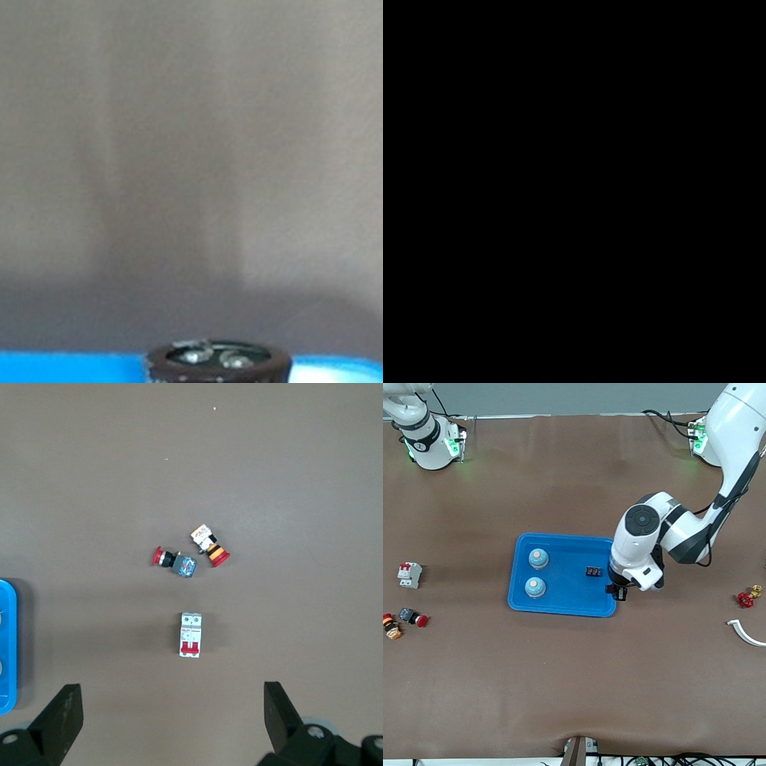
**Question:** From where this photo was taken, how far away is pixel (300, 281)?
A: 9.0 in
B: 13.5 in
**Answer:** A

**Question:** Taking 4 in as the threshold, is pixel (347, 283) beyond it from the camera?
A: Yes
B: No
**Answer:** A

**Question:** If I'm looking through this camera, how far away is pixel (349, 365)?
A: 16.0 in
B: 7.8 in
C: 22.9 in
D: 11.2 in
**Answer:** B

